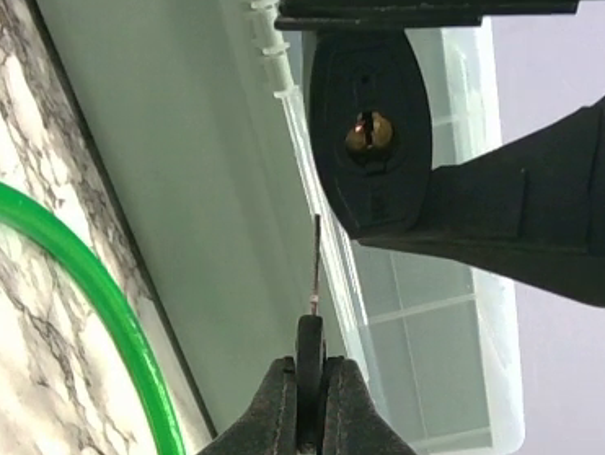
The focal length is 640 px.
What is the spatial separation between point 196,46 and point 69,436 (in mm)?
183

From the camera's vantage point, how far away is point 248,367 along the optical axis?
0.399 metres

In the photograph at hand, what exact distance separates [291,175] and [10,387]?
0.159m

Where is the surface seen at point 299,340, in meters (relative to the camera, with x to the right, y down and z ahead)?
(-0.001, 0.024, 0.134)

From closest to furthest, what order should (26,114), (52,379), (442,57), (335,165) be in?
(335,165) < (52,379) < (26,114) < (442,57)

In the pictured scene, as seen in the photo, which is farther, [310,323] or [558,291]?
[558,291]

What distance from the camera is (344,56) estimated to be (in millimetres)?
146

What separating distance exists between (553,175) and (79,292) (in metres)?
0.218

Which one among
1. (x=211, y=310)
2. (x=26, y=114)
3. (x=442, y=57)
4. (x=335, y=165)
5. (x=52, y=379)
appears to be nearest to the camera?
(x=335, y=165)

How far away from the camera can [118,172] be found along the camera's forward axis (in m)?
0.351

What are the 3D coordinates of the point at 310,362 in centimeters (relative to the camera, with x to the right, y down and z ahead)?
(0.2, 2.8, 12.9)

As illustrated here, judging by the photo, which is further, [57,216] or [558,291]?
[57,216]

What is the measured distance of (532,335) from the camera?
72.4 centimetres

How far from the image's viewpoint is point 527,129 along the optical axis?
2.109 ft

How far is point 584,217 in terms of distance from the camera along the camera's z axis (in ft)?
0.528

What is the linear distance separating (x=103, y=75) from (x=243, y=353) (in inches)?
6.92

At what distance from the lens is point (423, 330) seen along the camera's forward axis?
385 millimetres

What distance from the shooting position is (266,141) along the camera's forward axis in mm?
321

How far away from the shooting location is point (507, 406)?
418 millimetres

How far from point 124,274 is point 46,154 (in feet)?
0.268

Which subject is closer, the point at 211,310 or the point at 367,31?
the point at 367,31

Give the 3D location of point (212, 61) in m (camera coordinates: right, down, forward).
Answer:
(-0.042, -0.077, 0.312)

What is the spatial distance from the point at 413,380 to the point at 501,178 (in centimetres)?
25.0
